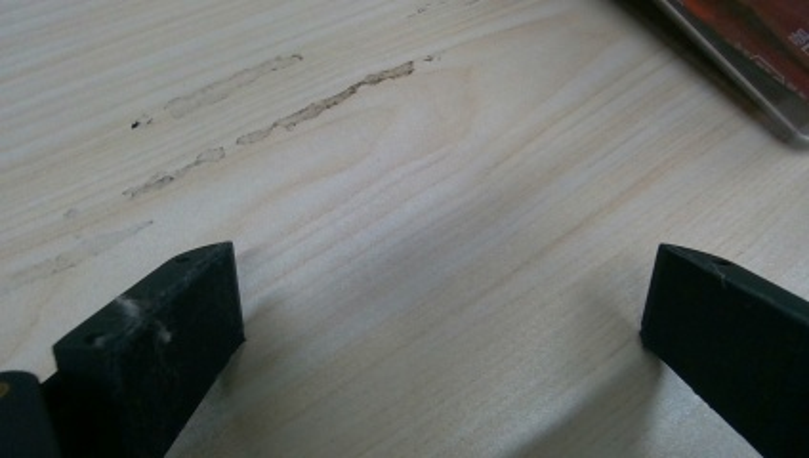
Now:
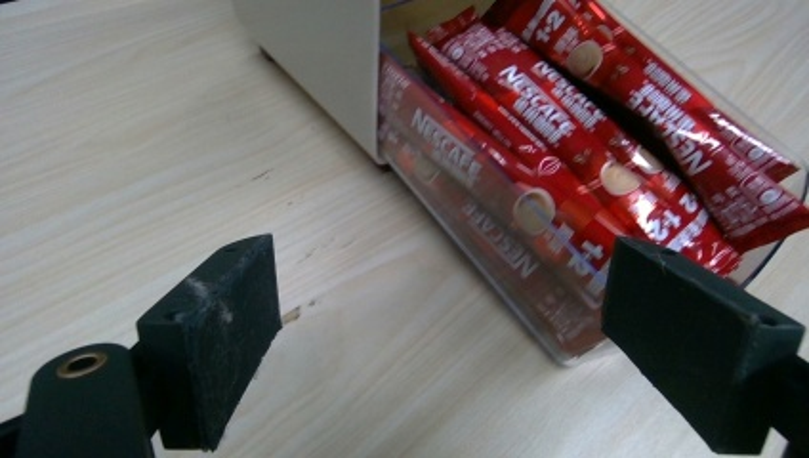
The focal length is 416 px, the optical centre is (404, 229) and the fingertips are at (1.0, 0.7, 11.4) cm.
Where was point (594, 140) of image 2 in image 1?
out of view
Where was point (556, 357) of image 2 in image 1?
[794, 137]
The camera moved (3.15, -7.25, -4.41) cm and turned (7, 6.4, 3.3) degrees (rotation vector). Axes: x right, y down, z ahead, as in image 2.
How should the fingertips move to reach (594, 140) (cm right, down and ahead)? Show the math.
Same point in image 1: out of view, so can't triangulate
Depth ≈ 16.2 cm
Right of the camera = (x - centre x) · depth / focal length = (594 - 404) · 16.2 / 416 = 7.4 cm
Down from the camera = (y - centre y) · depth / focal length = (140 - 229) · 16.2 / 416 = -3.5 cm
Offset = (right, down, depth) - fingertips = (7.4, -3.5, 16.2) - (1.0, 0.7, 11.4) = (6.4, -4.2, 4.8) cm
Between the fingers? no
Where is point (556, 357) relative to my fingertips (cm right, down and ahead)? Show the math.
Same point in image 1: (794, 137)
Lens distortion: small
Without the rotation = (794, 137) rotated by (-7, -6.4, -3.3) degrees = (704, 176)
Parallax in y = 176 - 357 = -181 px
Pixels from centre = 176 - 229 = -53 px
Depth = (focal length · move down - pixels from centre · move ahead) / parallax = (416 · (-7.25) - (-53) · (-4.41)) / (-181) = (-3016 - 233.73) / (-181) = -3249.73 / (-181) = 18.0 cm
Right of the camera = (x - centre x) · depth / focal length = (556 - 404) · 18.0 / 416 = 6.6 cm
Down from the camera = (y - centre y) · depth / focal length = (357 - 229) · 18.0 / 416 = 5.5 cm
Offset = (right, down, depth) - fingertips = (6.6, 5.5, 18.0) - (1.0, 0.7, 11.4) = (5.6, 4.8, 6.6) cm
Between the fingers? no
